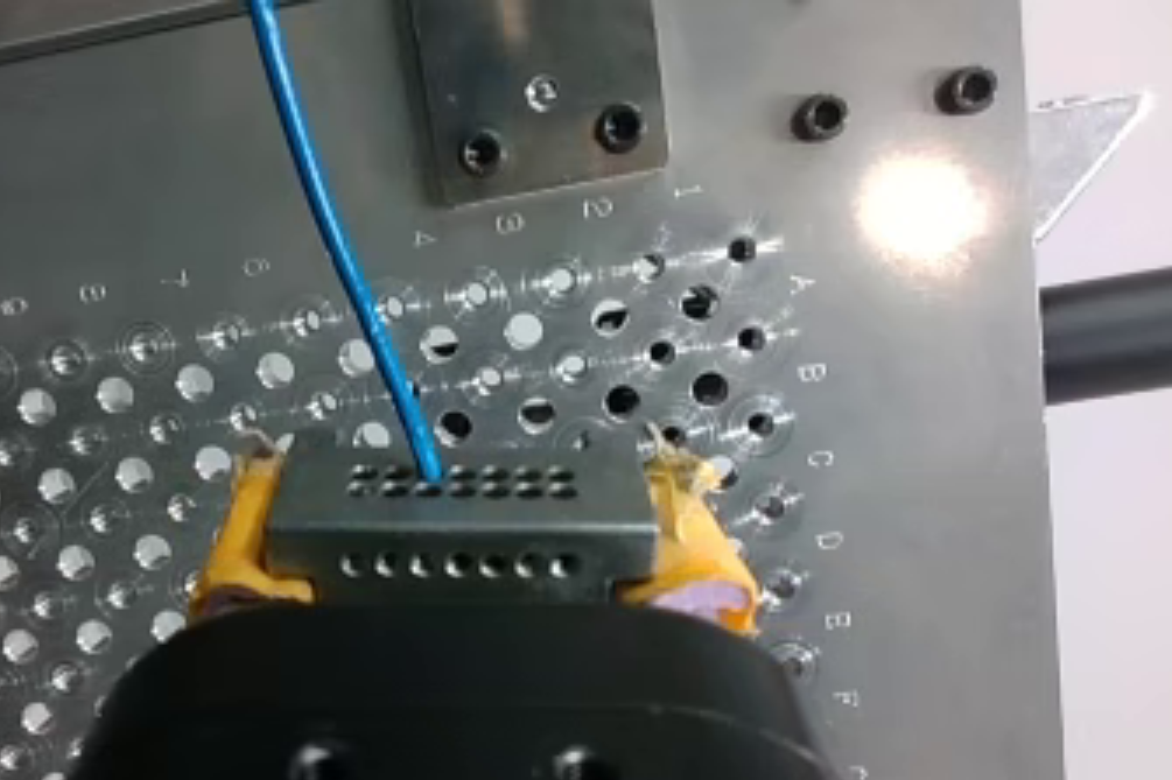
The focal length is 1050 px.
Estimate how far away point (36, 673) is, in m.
0.278
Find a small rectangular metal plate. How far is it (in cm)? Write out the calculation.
Pixel: (530, 61)
Opposite edges: (428, 103), (660, 70)
Span in pixels = √((660 − 428)² + (103 − 70)²) = 234 px
True span ≈ 5.2 cm
Distance = focal length × true span ÷ span in pixels = 1050 × 5.2 ÷ 234 = 23.3 cm
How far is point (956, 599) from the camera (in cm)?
26.6
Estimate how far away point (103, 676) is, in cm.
27.7
